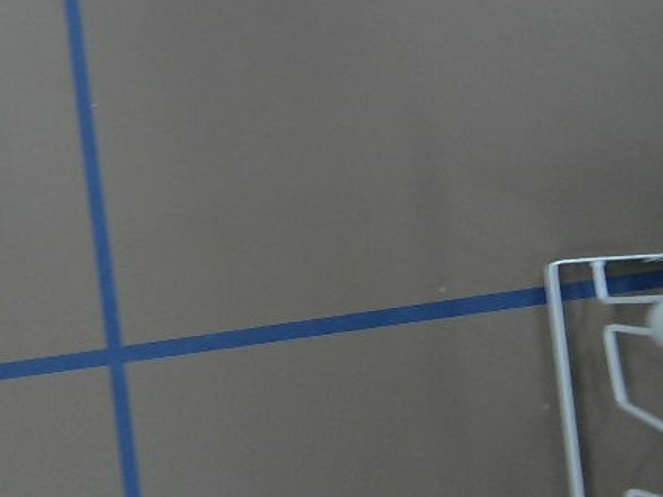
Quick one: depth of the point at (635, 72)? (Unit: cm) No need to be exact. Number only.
44
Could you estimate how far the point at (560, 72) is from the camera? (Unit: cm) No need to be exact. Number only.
45
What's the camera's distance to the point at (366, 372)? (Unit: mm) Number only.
436
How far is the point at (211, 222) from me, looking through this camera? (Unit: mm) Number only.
447
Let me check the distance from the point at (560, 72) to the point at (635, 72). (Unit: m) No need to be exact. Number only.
0.04
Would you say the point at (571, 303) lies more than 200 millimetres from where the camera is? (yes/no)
Yes.
